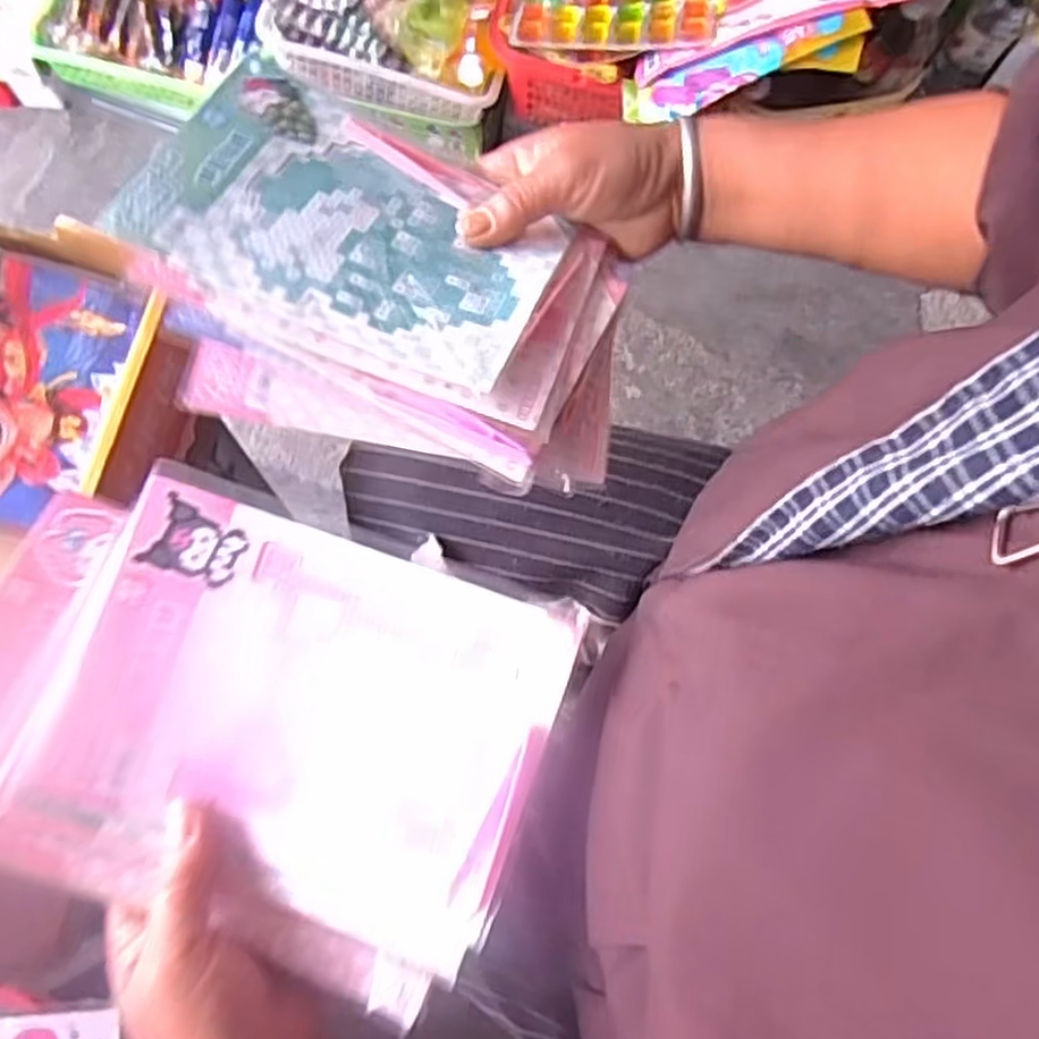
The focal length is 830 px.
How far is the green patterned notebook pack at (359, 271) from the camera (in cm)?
37.3
